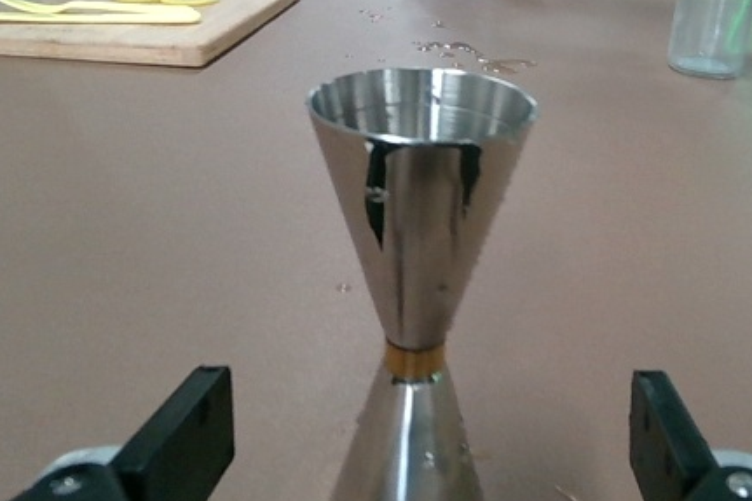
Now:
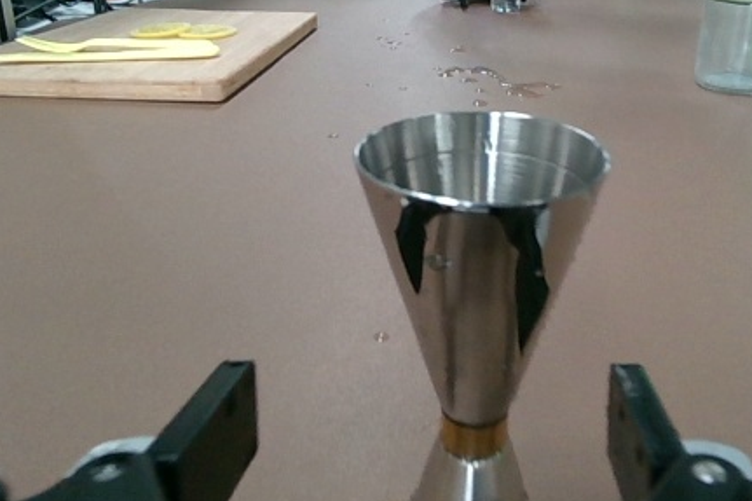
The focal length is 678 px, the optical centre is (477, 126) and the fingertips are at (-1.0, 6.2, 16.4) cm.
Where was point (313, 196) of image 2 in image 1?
[286, 158]
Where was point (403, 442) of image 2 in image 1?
[358, 379]
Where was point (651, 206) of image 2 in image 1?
[614, 180]
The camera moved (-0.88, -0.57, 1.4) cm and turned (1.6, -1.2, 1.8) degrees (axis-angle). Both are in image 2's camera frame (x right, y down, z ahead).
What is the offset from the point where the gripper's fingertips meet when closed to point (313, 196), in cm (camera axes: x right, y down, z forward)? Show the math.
Same point in image 1: (286, 158)
Lens distortion: small, but the shift is too small to rely on once the turn is undone
Depth by eye ≈ 37.2 cm
Right of the camera = (x − centre x) × depth / focal length = (313 − 477) × 37.2 / 678 = -9.0 cm
Down from the camera = (y − centre y) × depth / focal length = (196 − 126) × 37.2 / 678 = 3.8 cm
From the fingertips = (right, down, depth) − fingertips = (-9.0, 3.8, 37.2) − (-1.0, 6.2, 16.4) = (-8.0, -2.4, 20.8) cm
If I closed now, would that point be between the fingertips? no
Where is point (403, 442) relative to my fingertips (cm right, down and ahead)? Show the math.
Same point in image 1: (358, 379)
Lens distortion: small
Without the rotation = (358, 379) rotated by (-1.6, 1.2, -1.8) degrees = (380, 403)
Shift in y = 403 − 442 = -39 px
Pixels from centre = 403 − 126 = 277 px
Depth = (focal length × move down − pixels from centre × move ahead) / shift = (678 × (-0.57) − 277 × 1.4) / (-39) = (-386.46 − 387.8) / (-39) = -774.26 / (-39) = 19.9 cm
Right of the camera = (x − centre x) × depth / focal length = (403 − 477) × 19.9 / 678 = -2.2 cm
Down from the camera = (y − centre y) × depth / focal length = (442 − 126) × 19.9 / 678 = 9.3 cm
From the fingertips = (right, down, depth) − fingertips = (-2.2, 9.3, 19.9) − (-1.0, 6.2, 16.4) = (-1.2, 3.1, 3.5) cm
If I closed now, would that point be between the fingertips? no
